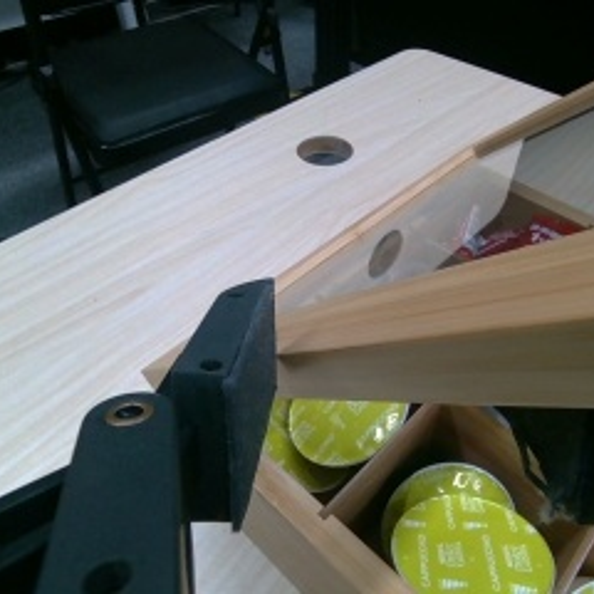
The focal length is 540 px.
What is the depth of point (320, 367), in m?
0.11
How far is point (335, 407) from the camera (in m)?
0.22
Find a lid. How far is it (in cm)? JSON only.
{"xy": [469, 548], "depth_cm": 18.2}
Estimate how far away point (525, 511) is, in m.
0.21
